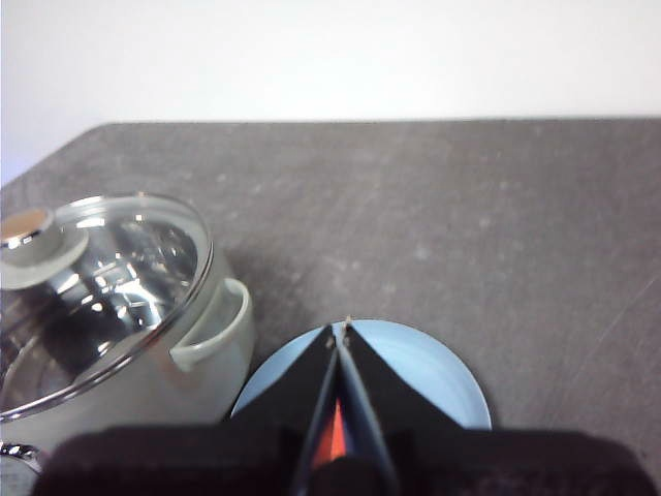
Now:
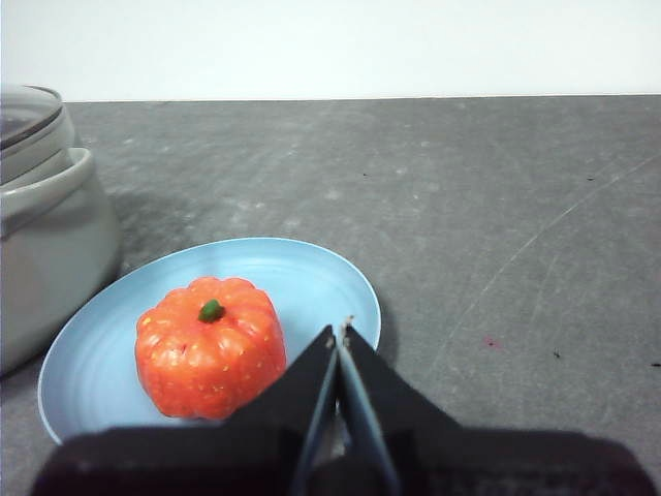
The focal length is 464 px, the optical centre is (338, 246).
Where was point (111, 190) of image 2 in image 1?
[221, 243]
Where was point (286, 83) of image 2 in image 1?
[359, 104]
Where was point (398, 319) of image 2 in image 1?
[500, 409]
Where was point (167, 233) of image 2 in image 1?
[281, 296]
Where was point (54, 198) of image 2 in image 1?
[230, 338]
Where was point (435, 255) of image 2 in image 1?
[527, 334]
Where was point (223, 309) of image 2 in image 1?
hidden
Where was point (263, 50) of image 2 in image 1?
[337, 74]
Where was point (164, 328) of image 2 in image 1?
hidden
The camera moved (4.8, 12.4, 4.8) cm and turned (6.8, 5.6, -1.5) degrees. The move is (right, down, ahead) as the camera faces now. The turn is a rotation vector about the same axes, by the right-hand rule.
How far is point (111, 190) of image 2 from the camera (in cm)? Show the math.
Match in image 1: (221, 243)
Lens distortion: small
Corrected for the turn = (221, 243) rotated by (-6.8, -5.6, 1.5) degrees = (170, 295)
Disparity in y = 295 - 190 = 105 px
Pixels from centre = 295 - 246 = 49 px
Depth = (focal length * move down - pixels from centre * move ahead) / disparity = (464 * 12.4 - 49 * 4.8) / 105 = (5753.6 - 235.2) / 105 = 5518.4 / 105 = 52.6 cm
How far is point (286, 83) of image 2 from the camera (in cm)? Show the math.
Match in image 1: (359, 104)
Lens distortion: small
Corrected for the turn = (359, 104) rotated by (-6.8, -5.6, 1.5) degrees = (317, 162)
Disparity in y = 162 - 83 = 79 px
Pixels from centre = 162 - 246 = -84 px
Depth = (focal length * move down - pixels from centre * move ahead) / disparity = (464 * 12.4 - (-84) * 4.8) / 79 = (5753.6 - (-403.2)) / 79 = 6156.8 / 79 = 77.9 cm
